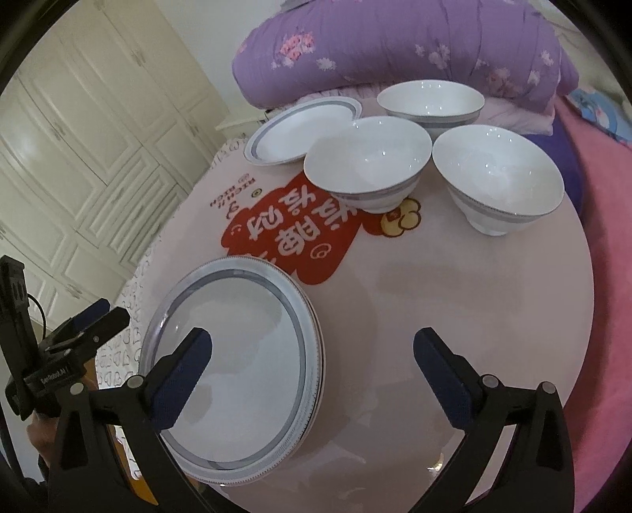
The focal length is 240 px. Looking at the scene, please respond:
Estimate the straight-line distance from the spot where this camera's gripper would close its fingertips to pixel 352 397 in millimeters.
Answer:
71

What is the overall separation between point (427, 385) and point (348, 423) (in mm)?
60

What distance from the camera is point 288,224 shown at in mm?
266

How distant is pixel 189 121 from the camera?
59.80 inches

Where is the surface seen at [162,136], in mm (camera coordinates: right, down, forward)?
(-1101, -925, 1400)

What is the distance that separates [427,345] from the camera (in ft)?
0.287

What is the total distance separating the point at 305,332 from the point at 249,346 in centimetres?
6.4

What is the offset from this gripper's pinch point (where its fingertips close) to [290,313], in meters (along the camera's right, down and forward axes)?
(-0.016, 0.003, 0.047)

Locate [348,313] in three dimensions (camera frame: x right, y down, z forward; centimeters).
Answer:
(3.0, 4.2, 18.8)

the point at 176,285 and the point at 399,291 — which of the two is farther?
the point at 176,285

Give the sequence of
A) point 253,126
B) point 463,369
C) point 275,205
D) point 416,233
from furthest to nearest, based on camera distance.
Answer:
point 253,126 > point 275,205 > point 416,233 > point 463,369

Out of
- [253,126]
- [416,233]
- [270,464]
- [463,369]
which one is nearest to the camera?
[463,369]

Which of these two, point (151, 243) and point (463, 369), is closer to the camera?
point (463, 369)

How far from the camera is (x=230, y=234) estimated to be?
300mm

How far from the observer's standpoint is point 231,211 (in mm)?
328

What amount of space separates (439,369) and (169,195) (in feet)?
6.472

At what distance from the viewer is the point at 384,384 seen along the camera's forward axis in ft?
0.487

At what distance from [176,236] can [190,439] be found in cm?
31.0

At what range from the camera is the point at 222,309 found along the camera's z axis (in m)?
0.218

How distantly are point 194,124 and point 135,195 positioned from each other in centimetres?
72.3

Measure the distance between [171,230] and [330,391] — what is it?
0.376 m

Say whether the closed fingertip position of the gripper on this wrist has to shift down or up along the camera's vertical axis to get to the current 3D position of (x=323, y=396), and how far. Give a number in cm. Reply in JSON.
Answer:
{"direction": "down", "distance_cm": 6.4}

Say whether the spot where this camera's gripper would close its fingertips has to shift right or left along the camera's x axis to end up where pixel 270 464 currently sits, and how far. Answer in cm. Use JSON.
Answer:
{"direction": "left", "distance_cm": 2.5}

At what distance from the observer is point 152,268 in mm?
348

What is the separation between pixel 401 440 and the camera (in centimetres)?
12.2

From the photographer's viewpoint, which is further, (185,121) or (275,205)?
(185,121)

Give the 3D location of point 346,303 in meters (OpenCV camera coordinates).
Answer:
(0.029, 0.035, 0.193)
